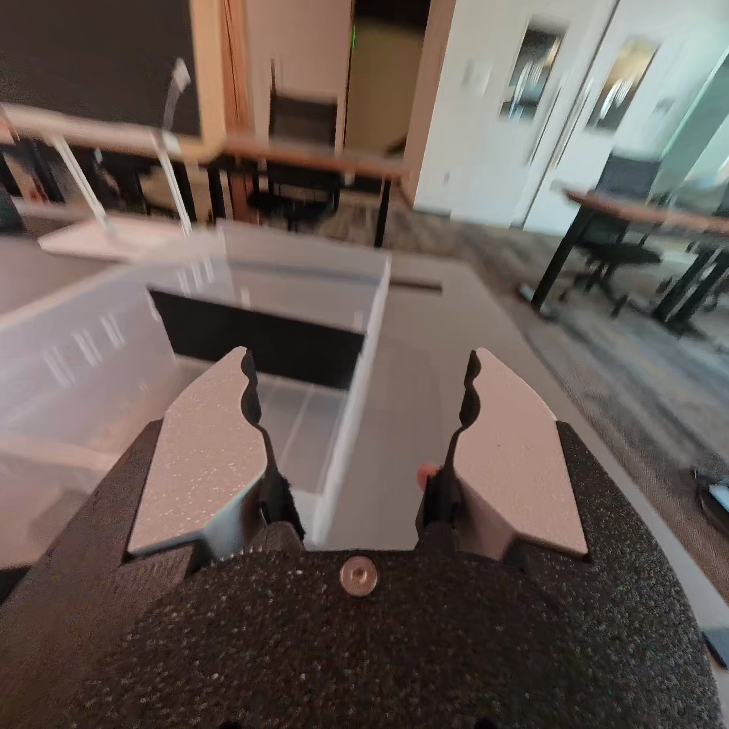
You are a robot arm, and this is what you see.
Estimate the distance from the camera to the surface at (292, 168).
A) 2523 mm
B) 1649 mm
B
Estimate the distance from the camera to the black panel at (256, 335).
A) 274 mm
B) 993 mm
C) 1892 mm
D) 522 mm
A
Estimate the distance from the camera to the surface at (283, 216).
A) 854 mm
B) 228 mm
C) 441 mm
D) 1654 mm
D
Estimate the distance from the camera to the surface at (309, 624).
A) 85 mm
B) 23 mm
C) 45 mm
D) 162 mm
C
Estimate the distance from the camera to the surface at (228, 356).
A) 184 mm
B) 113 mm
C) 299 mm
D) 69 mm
B
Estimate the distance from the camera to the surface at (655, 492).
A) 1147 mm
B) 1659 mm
A
